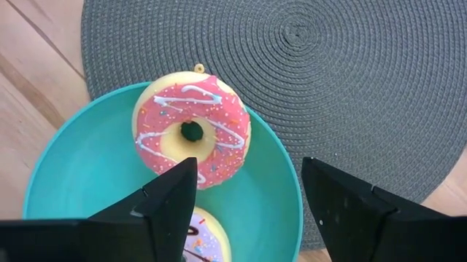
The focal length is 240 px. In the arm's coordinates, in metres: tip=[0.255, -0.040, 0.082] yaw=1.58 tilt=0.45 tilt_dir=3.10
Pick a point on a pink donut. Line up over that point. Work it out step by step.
Pink donut: pixel (190, 131)
Spot straight below the gripper: (246, 164)
Gap right in the picture ≈ -0.039 m
Gap up in the picture ≈ 0.023 m
Picture right, in the arm's axes = (cos(yaw), sin(yaw)) = (cos(1.58), sin(1.58)) = (-0.009, 1.000)
Picture up, in the arm's axes = (-sin(yaw), cos(yaw)) = (-1.000, -0.009)
Move = gap right · picture right + gap up · picture up = -0.039 · (-0.009, 1.000) + 0.023 · (-1.000, -0.009) = (-0.023, -0.039) m
New position = tip + move = (0.255, -0.040) + (-0.023, -0.039) = (0.232, -0.079) m
Length of the move = √((-0.023)² + (-0.039)²) = 0.045 m
Lined up before the move (within 0.02 m)? 0.045 ≥ 0.02, so no
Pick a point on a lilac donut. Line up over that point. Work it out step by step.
Lilac donut: pixel (208, 247)
Spot straight below the gripper: (246, 164)
Gap right in the picture ≈ -0.026 m
Gap up in the picture ≈ -0.058 m
Picture right, in the arm's axes = (cos(yaw), sin(yaw)) = (cos(1.58), sin(1.58)) = (-0.009, 1.000)
Picture up, in the arm's axes = (-sin(yaw), cos(yaw)) = (-1.000, -0.009)
Move = gap right · picture right + gap up · picture up = -0.026 · (-0.009, 1.000) + (-0.058) · (-1.000, -0.009) = (0.058, -0.025) m
New position = tip + move = (0.255, -0.040) + (0.058, -0.025) = (0.313, -0.065) m
Length of the move = √(0.058² + (-0.025)²) = 0.063 m
Lined up before the move (within 0.02 m)? 0.063 ≥ 0.02, so no
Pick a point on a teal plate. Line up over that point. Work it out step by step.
Teal plate: pixel (66, 181)
Spot straight below the gripper: (246, 164)
Gap right in the picture ≈ -0.137 m
Gap up in the picture ≈ -0.015 m
Picture right, in the arm's axes = (cos(yaw), sin(yaw)) = (cos(1.58), sin(1.58)) = (-0.009, 1.000)
Picture up, in the arm's axes = (-sin(yaw), cos(yaw)) = (-1.000, -0.009)
Move = gap right · picture right + gap up · picture up = -0.137 · (-0.009, 1.000) + (-0.015) · (-1.000, -0.009) = (0.016, -0.137) m
New position = tip + move = (0.255, -0.040) + (0.016, -0.137) = (0.271, -0.177) m
Length of the move = √(0.016² + (-0.137)²) = 0.138 m
Lined up before the move (within 0.02 m)? 0.138 ≥ 0.02, so no
